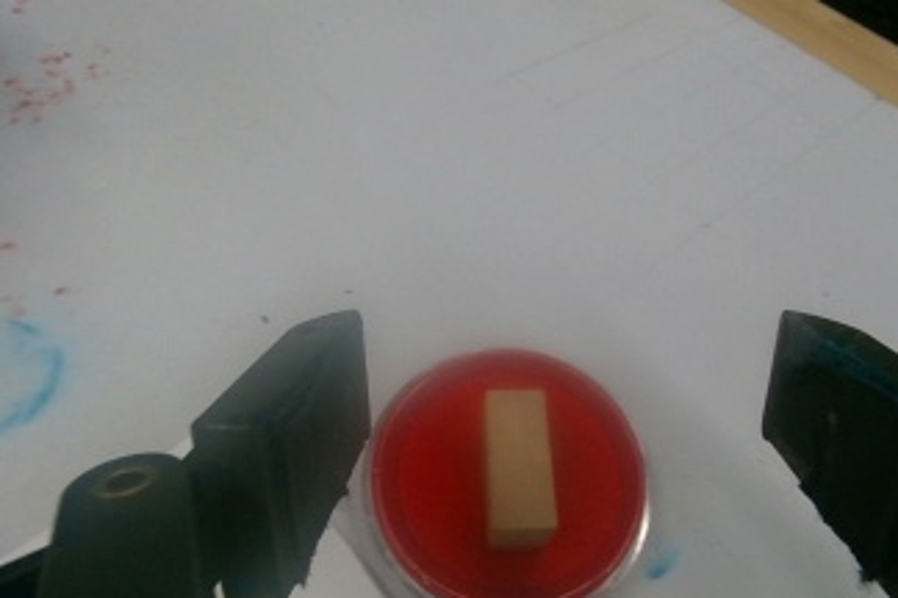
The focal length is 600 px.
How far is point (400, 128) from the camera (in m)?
0.259
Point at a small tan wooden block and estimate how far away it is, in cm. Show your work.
Position in the image: (519, 455)
Edge pixels: (521, 391), (521, 546)
Size in the image = 546 - 391 = 155 px
True size ~ 3.7 cm
Distance from the camera = focal length * true size / size in the image = 600 * 3.7 / 155 = 14.3 cm
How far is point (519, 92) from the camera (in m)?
0.281
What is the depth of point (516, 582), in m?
0.151
